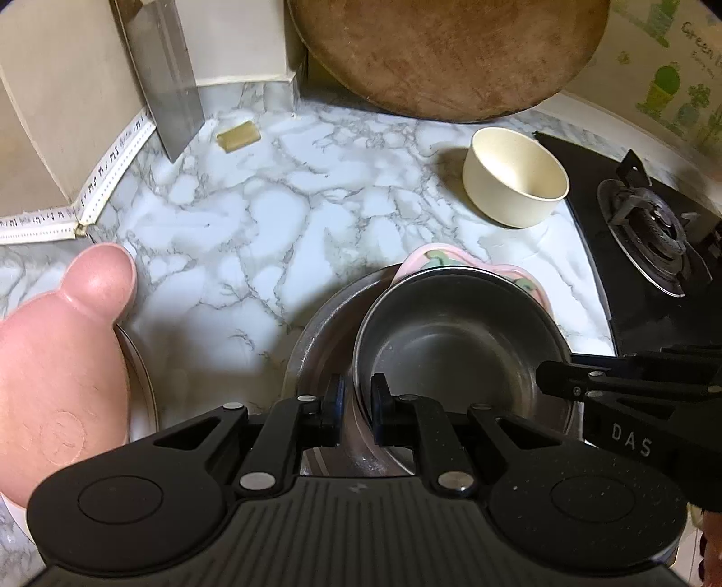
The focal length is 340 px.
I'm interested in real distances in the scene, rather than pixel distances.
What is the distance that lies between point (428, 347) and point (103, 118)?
355 millimetres

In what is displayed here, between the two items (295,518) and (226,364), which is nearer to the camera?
(295,518)

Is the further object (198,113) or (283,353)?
(198,113)

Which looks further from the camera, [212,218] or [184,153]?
[184,153]

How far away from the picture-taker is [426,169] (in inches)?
14.35

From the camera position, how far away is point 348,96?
0.435m

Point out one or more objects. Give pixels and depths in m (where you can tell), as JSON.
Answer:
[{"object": "cream round bowl", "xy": [515, 176], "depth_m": 0.364}, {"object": "small steel bowl", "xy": [451, 343], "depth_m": 0.204}, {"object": "black gas hob", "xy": [654, 253]}, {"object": "round brown wooden board", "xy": [447, 54], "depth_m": 0.321}]

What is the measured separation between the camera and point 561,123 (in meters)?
0.484

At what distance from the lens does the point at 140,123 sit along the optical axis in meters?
0.284

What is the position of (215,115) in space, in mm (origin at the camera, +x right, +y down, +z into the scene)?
(-196, -256, 390)

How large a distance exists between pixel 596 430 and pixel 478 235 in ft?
0.818

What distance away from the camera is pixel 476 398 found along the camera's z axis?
0.631 ft

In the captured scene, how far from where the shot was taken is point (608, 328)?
283 mm

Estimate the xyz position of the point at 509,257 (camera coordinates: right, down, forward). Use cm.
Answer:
(15.3, -4.3, 31.3)

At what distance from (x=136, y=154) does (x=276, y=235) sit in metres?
0.187

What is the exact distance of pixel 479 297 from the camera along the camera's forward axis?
195 mm

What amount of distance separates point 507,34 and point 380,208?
0.282 metres

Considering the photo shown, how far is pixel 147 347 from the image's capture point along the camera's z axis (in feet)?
0.786
